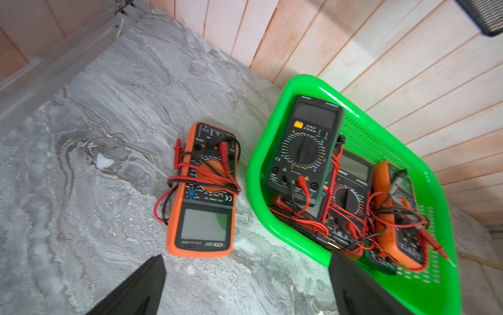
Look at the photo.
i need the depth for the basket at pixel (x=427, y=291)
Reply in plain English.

The z-distance from the camera to the basket at pixel (x=427, y=291) is 27.5 centimetres.

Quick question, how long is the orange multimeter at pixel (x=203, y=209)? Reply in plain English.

Tip to tip, the orange multimeter at pixel (x=203, y=209) measures about 16.5 centimetres.

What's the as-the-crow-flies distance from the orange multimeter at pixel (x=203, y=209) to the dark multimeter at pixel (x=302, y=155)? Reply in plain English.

The vector from the orange multimeter at pixel (x=203, y=209) to the dark multimeter at pixel (x=302, y=155) has a length of 15.0 centimetres.

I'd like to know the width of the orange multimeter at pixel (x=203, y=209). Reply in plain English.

To grasp the orange multimeter at pixel (x=203, y=209), the gripper must open about 6.8 centimetres.

